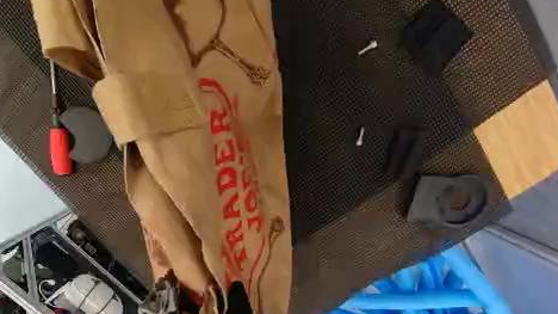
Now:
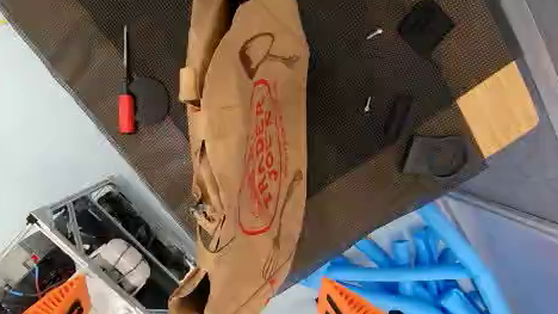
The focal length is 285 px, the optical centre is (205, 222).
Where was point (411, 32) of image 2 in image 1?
[415, 45]
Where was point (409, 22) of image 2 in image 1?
[413, 31]
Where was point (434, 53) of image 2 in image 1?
[445, 70]
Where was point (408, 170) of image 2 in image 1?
[413, 215]
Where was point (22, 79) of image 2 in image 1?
out of view
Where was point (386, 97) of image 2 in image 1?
[385, 127]
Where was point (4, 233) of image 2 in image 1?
out of view
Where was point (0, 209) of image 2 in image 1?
out of view
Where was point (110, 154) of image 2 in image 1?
hidden
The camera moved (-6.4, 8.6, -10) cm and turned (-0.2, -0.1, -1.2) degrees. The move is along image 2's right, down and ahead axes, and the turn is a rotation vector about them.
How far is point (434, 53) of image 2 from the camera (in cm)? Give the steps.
Same point in image 1: (445, 70)
Lens distortion: too large to triangulate
Depth ≈ 43.8 cm
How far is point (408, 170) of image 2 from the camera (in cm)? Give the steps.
Same point in image 1: (413, 215)
Lens distortion: small
Corrected for the turn = (413, 215) rotated by (0.2, 0.1, 1.2) degrees = (414, 218)
Parallax in y = 218 − 170 = 48 px
Pixels from centre = 218 − 222 = -4 px
Depth = (focal length × move down − pixels from centre × move ahead) / parallax = (285 × 8.6 − (-4) × (-10)) / 48 = (2451 − 40) / 48 = 2411 / 48 = 50.2 cm
